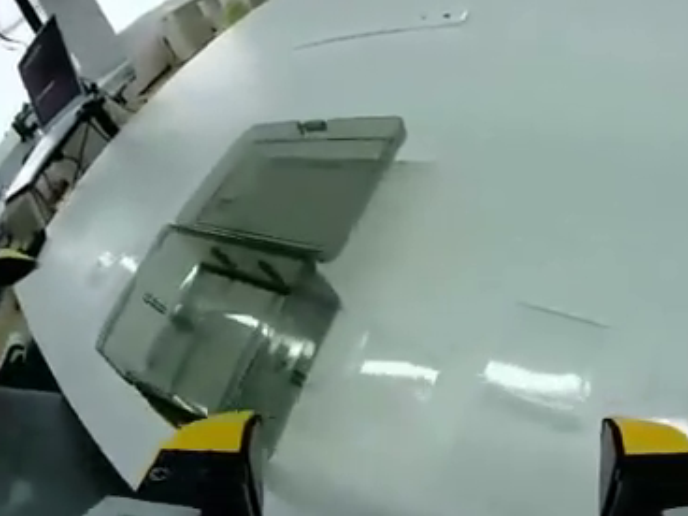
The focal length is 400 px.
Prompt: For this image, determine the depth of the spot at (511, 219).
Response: 8.7 inches

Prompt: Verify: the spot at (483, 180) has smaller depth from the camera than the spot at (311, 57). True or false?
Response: True

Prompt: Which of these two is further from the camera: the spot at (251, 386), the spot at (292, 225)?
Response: The spot at (292, 225)

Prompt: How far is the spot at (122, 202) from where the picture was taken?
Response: 19.8 inches

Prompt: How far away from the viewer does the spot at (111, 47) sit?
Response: 138.7 inches

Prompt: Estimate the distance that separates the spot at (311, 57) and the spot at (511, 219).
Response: 16.8 inches

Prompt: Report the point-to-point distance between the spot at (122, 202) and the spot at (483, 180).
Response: 19.2 inches

